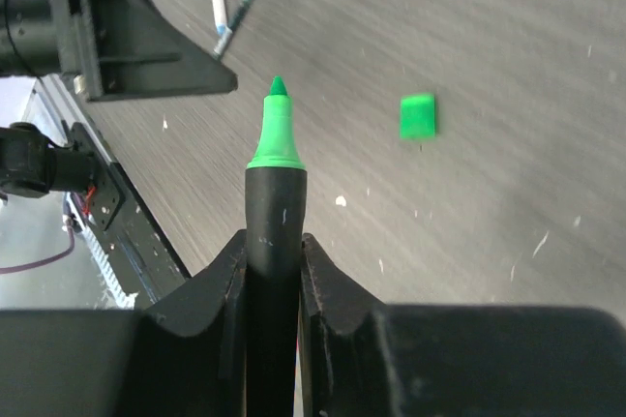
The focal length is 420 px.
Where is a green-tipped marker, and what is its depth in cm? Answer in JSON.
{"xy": [273, 190], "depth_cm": 10.6}
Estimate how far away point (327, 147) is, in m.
0.381
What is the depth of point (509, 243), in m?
0.283
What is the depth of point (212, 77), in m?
0.264
